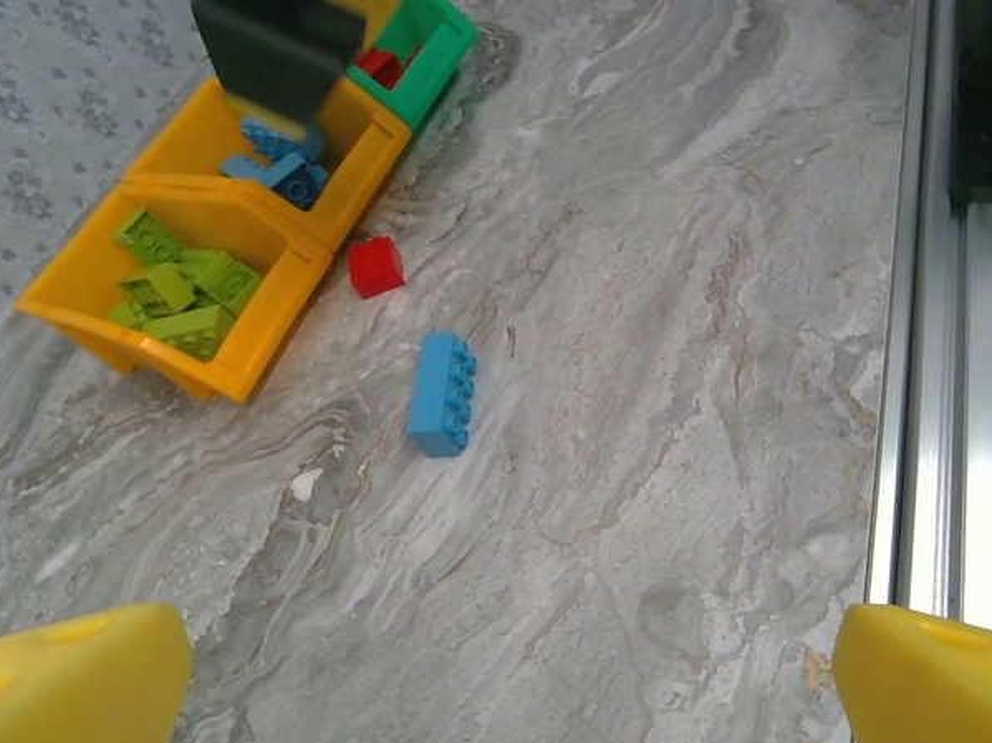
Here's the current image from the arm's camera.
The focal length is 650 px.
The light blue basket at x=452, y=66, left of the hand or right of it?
No light blue basket in view, so I can't say.
